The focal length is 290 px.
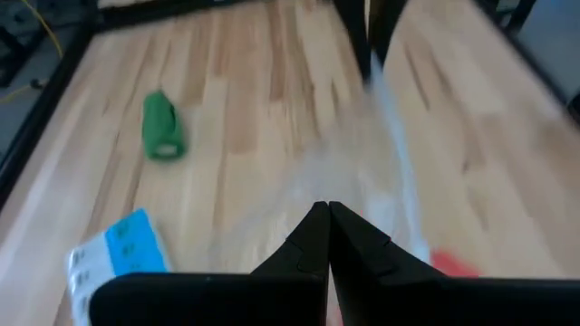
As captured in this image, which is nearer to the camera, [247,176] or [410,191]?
[410,191]

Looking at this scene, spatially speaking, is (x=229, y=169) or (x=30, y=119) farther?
(x=30, y=119)

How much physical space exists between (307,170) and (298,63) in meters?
0.206

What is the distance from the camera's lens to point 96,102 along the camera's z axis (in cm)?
50.1

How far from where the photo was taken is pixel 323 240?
74 millimetres

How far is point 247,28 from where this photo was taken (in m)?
0.554

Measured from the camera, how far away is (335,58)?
46.1 cm

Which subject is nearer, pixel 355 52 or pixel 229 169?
pixel 355 52

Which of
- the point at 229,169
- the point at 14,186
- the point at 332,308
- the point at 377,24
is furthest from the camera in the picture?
the point at 14,186

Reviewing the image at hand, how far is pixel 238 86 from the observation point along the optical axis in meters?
0.462

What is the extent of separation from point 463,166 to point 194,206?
0.312 metres

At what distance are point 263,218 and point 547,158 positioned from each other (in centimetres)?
31.4

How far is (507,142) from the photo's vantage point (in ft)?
1.079

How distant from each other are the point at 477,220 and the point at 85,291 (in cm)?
38.9

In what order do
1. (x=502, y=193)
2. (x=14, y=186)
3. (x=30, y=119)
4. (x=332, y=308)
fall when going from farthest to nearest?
(x=30, y=119) → (x=14, y=186) → (x=502, y=193) → (x=332, y=308)

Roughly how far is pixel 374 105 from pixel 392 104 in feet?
0.077

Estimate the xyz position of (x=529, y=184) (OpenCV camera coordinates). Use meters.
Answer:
(0.244, 0.019, 0.299)

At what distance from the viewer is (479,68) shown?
1.305 feet

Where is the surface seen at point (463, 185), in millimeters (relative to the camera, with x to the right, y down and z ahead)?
(181, 20, 310)

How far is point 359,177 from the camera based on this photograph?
1.102 ft

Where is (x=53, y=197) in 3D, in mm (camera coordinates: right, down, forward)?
(-327, 43, 397)

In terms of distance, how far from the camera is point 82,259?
302 mm

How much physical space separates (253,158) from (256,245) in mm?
116
